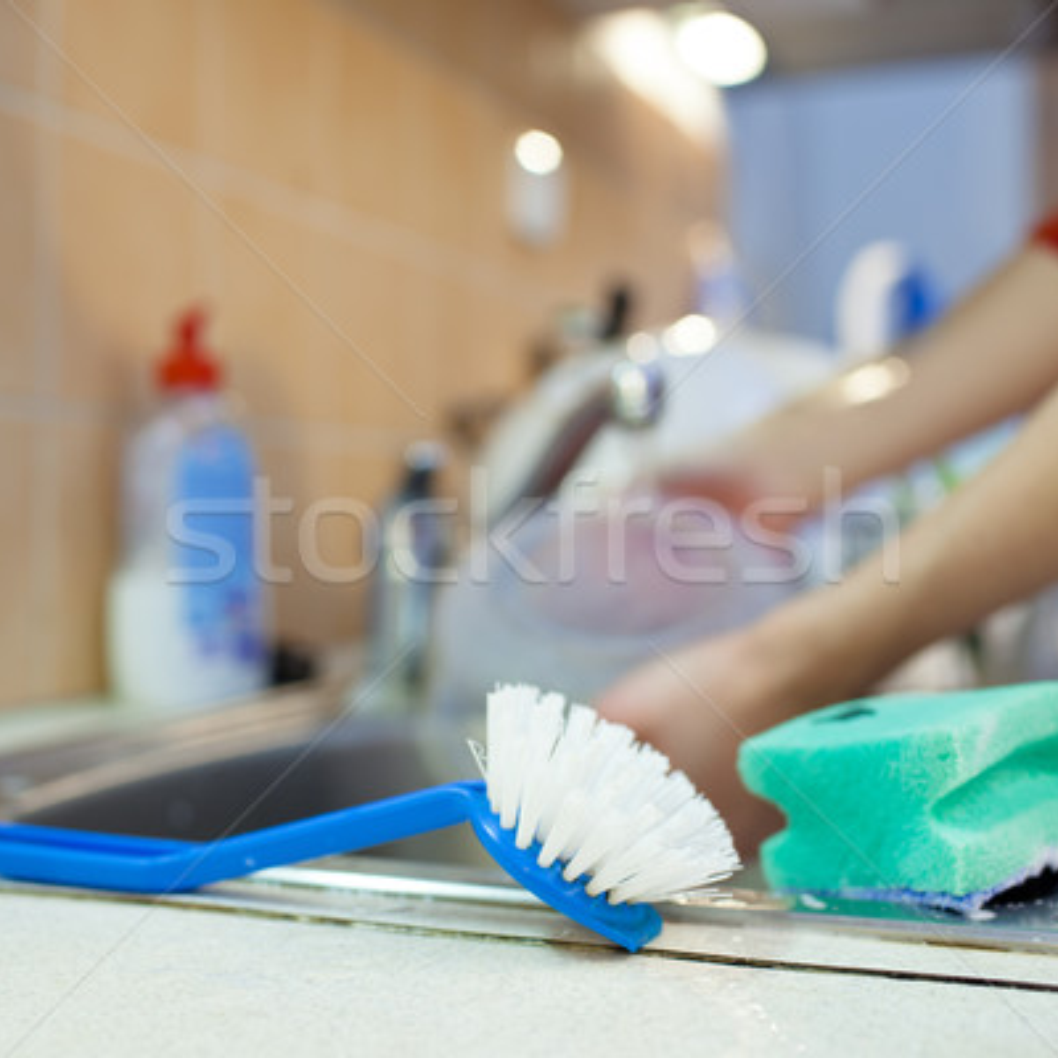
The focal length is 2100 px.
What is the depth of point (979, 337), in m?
1.053
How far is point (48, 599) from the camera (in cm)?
106.0
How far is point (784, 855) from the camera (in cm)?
65.0
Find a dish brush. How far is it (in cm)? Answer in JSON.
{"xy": [519, 813], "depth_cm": 59.8}
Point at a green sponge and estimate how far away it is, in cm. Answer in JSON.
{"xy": [953, 789], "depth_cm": 61.7}
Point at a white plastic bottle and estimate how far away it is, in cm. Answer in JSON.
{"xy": [189, 548], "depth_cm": 108.7}
